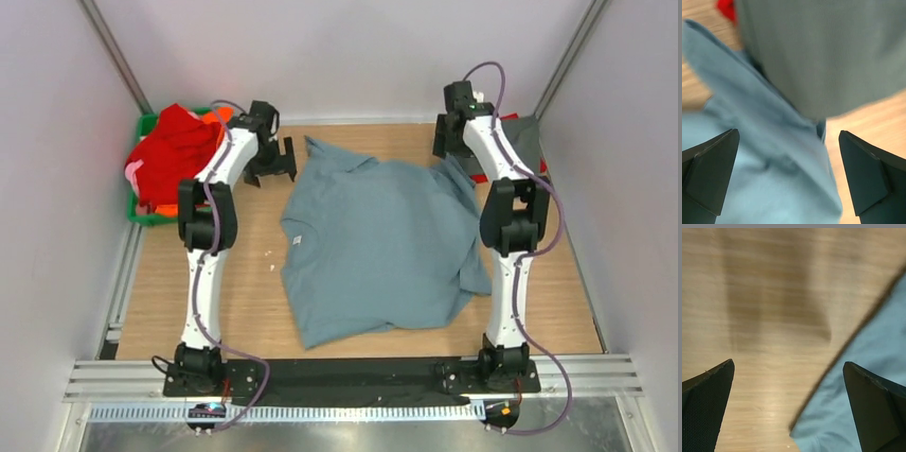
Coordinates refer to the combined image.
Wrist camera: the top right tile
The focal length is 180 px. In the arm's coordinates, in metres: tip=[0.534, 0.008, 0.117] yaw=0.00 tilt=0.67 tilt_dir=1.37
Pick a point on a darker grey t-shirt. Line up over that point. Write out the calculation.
Darker grey t-shirt: pixel (837, 52)
Where the gripper would land: (778, 112)
Gap right in the image: about 0.051 m
Gap up in the image: about 0.068 m
Image right, in the arm's axes = (cos(yaw), sin(yaw)) = (cos(0.00), sin(0.00)) = (1.000, 0.000)
Image up, in the arm's axes = (-sin(yaw), cos(yaw)) = (0.000, 1.000)
Move = gap right * image right + gap up * image up = 0.051 * (1.000, 0.000) + 0.068 * (0.000, 1.000) = (0.051, 0.068) m
New position = tip + move = (0.534, 0.008) + (0.051, 0.068) = (0.585, 0.076) m
Distance to move = sqrt(0.051^2 + 0.068^2) = 0.085 m
Already lined up (within 0.02 m)? 0.085 >= 0.02, so no
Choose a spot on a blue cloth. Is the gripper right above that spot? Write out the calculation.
Blue cloth: pixel (758, 154)
Where the gripper would land: (778, 112)
Gap right in the image: about -0.027 m
Gap up in the image: about -0.058 m
Image right, in the arm's axes = (cos(yaw), sin(yaw)) = (cos(0.00), sin(0.00)) = (1.000, 0.000)
Image up, in the arm's axes = (-sin(yaw), cos(yaw)) = (0.000, 1.000)
Move = gap right * image right + gap up * image up = -0.027 * (1.000, 0.000) + (-0.058) * (0.000, 1.000) = (-0.027, -0.058) m
New position = tip + move = (0.534, 0.008) + (-0.027, -0.058) = (0.507, -0.050) m
Distance to move = sqrt((-0.027)^2 + (-0.058)^2) = 0.064 m
Lined up (within 0.02 m)? 0.064 >= 0.02, so no
